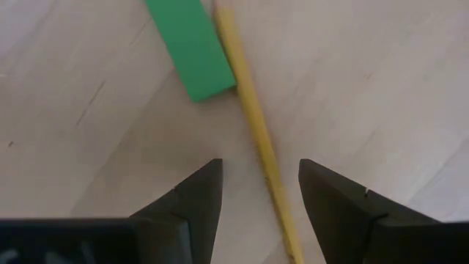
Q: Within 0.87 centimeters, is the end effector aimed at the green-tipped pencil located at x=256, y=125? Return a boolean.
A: False
